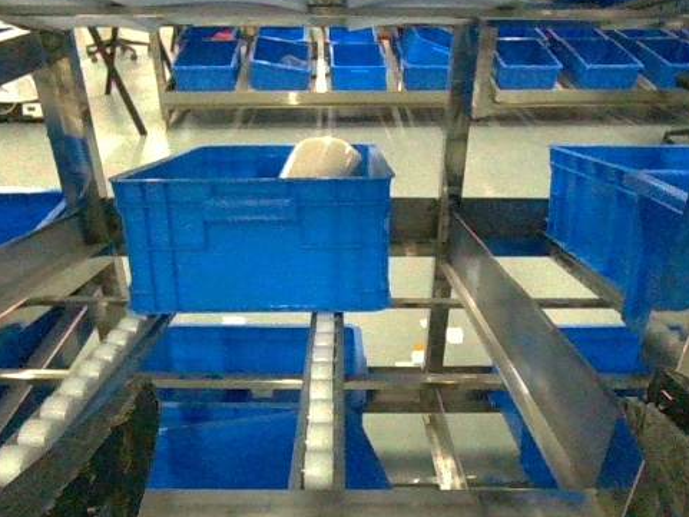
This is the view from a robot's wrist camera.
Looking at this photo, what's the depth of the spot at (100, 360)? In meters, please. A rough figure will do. 0.59 meters
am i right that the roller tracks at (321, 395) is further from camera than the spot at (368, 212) no
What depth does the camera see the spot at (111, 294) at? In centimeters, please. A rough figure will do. 106 centimeters
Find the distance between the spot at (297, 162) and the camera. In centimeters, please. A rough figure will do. 94 centimeters
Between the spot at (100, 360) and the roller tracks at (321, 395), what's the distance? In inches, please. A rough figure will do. 9 inches
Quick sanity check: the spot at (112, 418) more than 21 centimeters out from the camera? no
